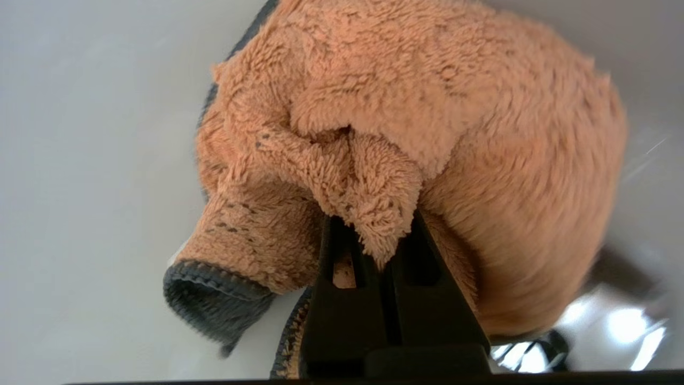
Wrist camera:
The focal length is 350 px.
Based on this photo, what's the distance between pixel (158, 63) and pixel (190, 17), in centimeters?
approx 2.2 centimeters
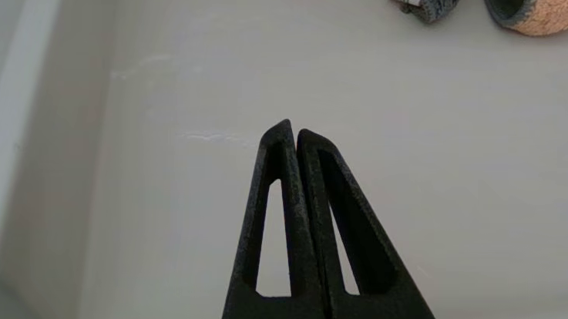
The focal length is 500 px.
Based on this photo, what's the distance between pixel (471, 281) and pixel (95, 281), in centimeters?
approx 15.1 centimeters
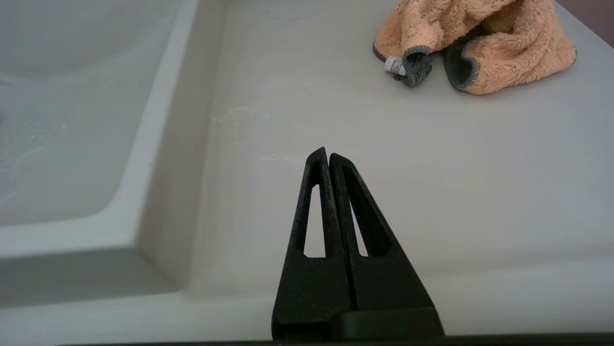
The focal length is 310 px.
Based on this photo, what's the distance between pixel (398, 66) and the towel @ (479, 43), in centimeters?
approx 6.5 centimeters
